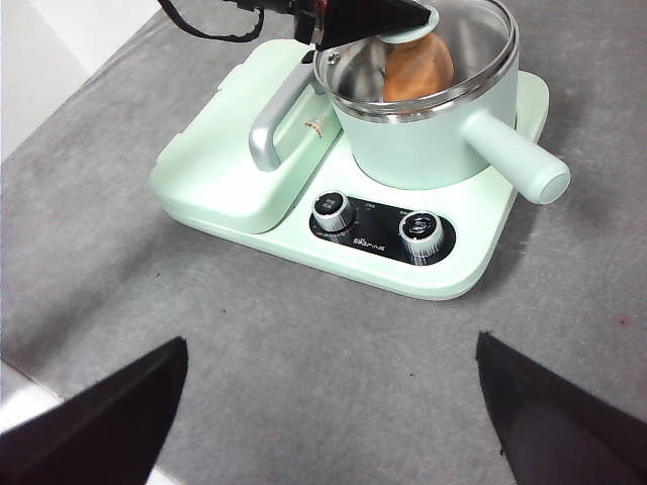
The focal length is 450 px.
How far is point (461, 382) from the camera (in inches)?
13.74

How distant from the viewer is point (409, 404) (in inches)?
13.80

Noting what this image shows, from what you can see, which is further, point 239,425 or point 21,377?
point 21,377

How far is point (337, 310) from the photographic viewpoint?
416 mm

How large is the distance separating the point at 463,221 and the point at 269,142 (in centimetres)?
18.2

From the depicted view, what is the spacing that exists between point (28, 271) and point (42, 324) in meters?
0.10

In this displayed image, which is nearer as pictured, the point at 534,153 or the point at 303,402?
the point at 534,153

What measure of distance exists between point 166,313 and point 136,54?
0.61 m

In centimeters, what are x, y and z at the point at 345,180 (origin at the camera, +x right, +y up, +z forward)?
(1.3, 5.8, 43.2)

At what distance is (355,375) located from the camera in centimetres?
37.6

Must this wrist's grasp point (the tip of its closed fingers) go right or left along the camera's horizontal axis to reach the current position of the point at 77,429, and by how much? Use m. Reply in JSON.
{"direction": "left", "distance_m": 0.045}

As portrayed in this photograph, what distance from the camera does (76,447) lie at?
0.255 feet

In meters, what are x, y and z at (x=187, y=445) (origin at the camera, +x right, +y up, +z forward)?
(-0.121, -0.172, 0.386)

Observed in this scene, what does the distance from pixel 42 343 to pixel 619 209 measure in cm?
59.0

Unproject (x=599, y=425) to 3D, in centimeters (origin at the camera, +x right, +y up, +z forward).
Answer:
(4.5, -3.1, 7.7)

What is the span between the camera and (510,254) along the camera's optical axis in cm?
39.8

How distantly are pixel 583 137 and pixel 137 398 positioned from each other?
47.0 centimetres

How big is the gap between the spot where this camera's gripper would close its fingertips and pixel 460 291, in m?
0.25

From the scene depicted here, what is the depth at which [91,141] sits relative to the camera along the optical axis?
2.358 ft

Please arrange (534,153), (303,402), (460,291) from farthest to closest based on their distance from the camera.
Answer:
(303,402)
(460,291)
(534,153)

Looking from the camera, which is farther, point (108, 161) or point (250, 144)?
point (108, 161)

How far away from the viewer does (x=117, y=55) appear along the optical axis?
0.88m

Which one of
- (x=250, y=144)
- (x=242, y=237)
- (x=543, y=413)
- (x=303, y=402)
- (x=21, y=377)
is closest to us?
(x=543, y=413)

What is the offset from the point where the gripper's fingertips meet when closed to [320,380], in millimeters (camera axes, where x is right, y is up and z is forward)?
(-10, -87, 259)

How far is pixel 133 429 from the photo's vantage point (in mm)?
95

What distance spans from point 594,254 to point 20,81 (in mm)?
1459

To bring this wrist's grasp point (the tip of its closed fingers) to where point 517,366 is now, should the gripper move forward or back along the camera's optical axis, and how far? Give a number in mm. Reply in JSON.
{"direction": "back", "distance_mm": 22}
